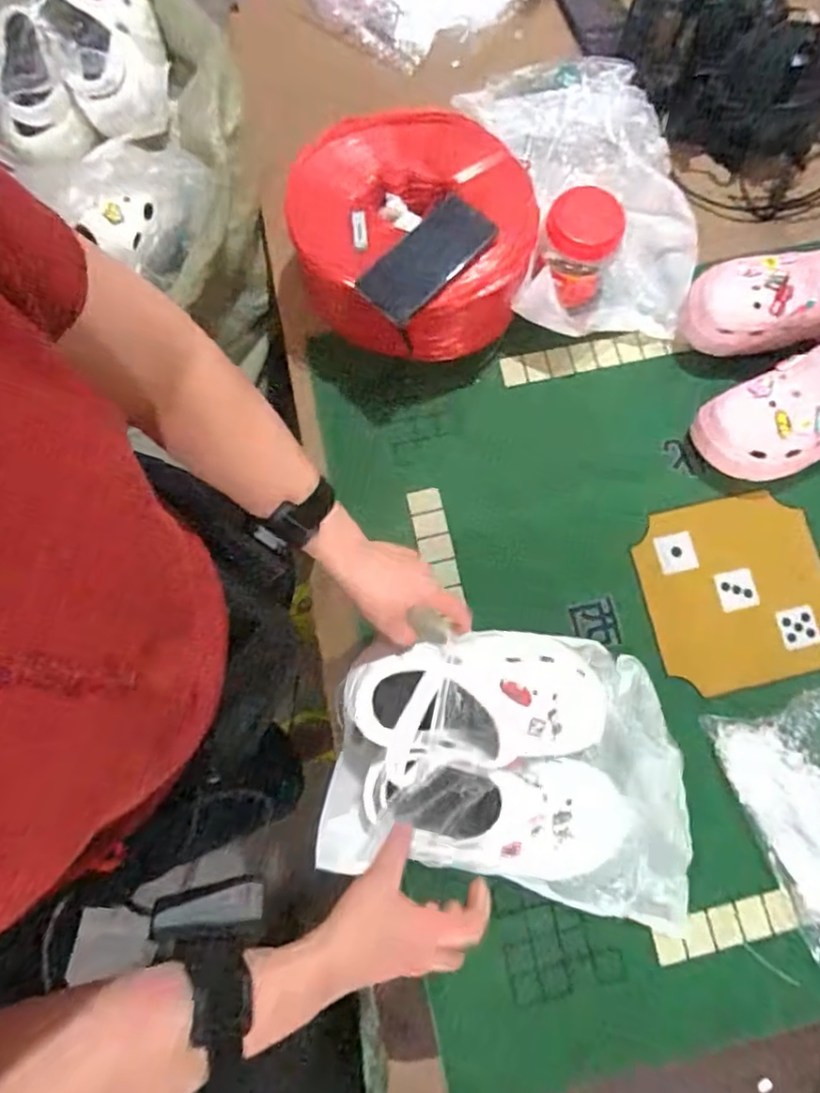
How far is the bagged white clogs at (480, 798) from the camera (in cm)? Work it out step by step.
Opposite edges: (319, 819), (691, 822)
Real size ~ 36.4 cm
Size in pixels = sqrt((691 - 319)**2 + (822 - 819)**2) = 372 px
Focal length ~ 640 px
Depth = focal length * real size / size in pixels = 640 * 36.4 / 372 = 62.6 cm
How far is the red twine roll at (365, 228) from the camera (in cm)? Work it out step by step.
Opposite edges: (284, 221), (540, 221)
Real size ~ 31.9 cm
Size in pixels = 540 - 284 = 256 px
Depth = focal length * real size / size in pixels = 640 * 31.9 / 256 = 79.8 cm
